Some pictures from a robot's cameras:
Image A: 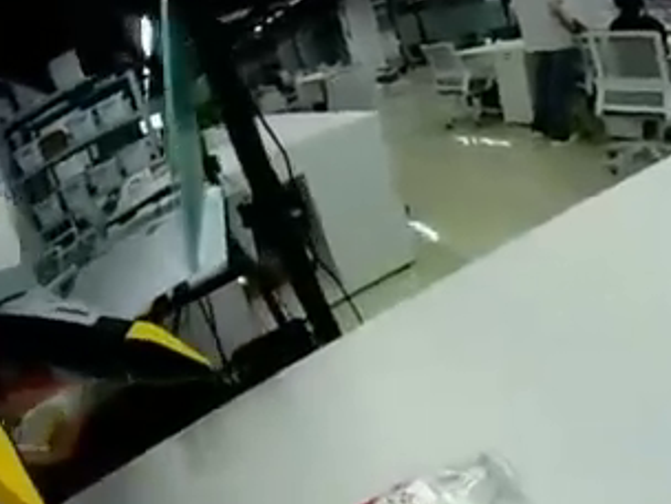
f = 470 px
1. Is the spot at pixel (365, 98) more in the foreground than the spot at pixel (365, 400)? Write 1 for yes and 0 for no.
0
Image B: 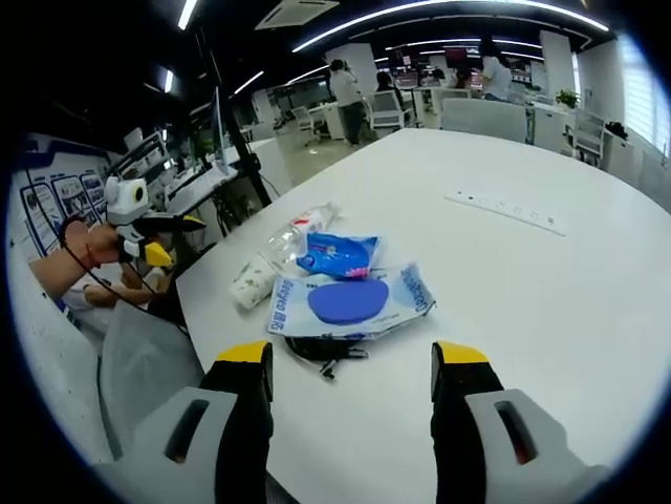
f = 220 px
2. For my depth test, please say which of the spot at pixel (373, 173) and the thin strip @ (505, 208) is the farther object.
The spot at pixel (373, 173).
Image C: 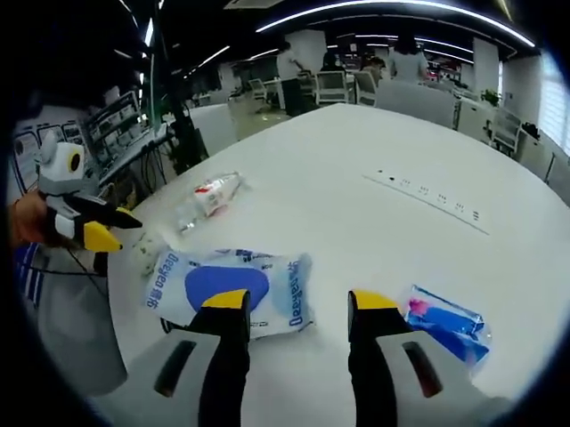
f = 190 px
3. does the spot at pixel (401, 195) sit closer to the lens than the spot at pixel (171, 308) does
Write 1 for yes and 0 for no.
0
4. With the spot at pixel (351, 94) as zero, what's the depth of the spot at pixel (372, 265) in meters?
Around -2.42 m.
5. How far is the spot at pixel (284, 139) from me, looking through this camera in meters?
Around 0.57 m.
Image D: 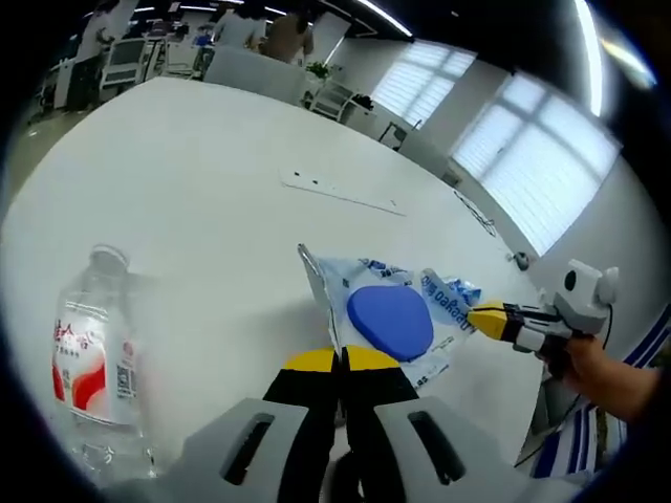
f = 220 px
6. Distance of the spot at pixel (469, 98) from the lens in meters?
Around 2.09 m.
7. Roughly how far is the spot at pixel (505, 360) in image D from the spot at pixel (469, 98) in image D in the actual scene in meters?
Around 3.21 m.
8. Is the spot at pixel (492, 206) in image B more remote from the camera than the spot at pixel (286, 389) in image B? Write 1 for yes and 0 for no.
1
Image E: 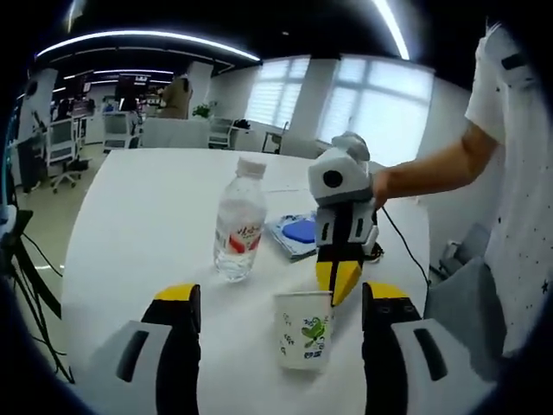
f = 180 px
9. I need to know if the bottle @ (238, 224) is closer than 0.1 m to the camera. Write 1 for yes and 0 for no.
0
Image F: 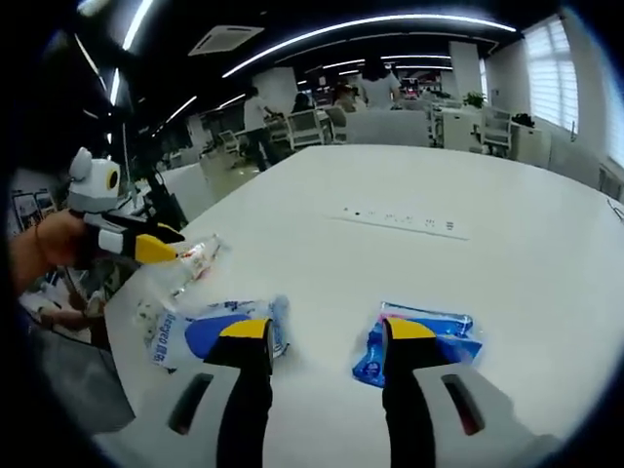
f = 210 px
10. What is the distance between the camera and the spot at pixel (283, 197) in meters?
Around 0.59 m.
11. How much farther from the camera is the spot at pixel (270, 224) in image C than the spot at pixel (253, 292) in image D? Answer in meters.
0.13 m.
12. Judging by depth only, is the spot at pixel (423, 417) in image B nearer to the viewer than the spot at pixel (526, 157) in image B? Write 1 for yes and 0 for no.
1
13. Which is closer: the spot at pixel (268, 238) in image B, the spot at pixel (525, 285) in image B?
The spot at pixel (525, 285) in image B.
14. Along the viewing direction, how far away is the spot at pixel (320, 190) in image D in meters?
Around 0.35 m.
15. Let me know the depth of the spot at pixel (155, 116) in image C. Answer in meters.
Around 0.38 m.
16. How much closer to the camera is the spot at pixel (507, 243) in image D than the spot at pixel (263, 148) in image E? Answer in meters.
1.60 m.
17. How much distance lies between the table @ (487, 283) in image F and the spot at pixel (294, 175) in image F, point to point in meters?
Around 0.66 m.
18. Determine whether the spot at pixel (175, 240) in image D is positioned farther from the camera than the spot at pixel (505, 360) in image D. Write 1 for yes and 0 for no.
0
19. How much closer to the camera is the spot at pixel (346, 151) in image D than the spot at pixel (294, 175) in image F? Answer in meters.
0.15 m.
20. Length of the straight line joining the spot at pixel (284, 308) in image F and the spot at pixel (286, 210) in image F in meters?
Around 0.30 m.
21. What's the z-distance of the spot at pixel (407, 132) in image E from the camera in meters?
Around 1.94 m.
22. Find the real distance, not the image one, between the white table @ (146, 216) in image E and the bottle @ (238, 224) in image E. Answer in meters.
Around 0.26 m.
